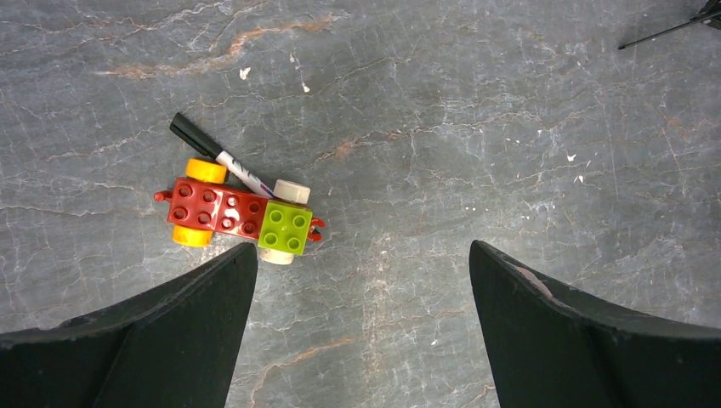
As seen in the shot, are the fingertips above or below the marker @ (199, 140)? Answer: below
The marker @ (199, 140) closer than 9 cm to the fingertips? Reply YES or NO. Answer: NO
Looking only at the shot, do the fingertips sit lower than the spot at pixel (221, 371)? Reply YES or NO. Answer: NO
